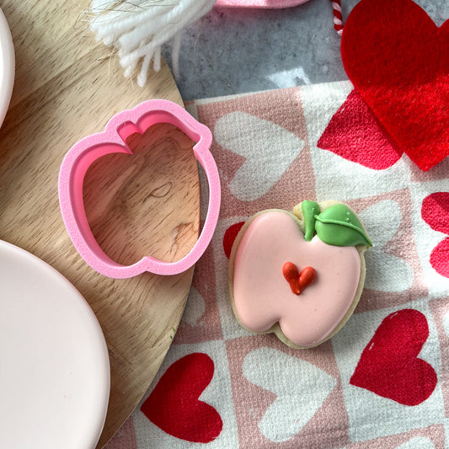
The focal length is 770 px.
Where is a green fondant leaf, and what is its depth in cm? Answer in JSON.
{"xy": [340, 227], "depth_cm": 39.7}
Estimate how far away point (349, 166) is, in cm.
42.2
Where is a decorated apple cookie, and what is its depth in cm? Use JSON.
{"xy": [298, 272], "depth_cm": 40.0}
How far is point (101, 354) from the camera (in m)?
0.388
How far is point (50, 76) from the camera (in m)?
0.394
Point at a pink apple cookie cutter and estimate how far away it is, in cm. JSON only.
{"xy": [120, 145], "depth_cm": 38.1}
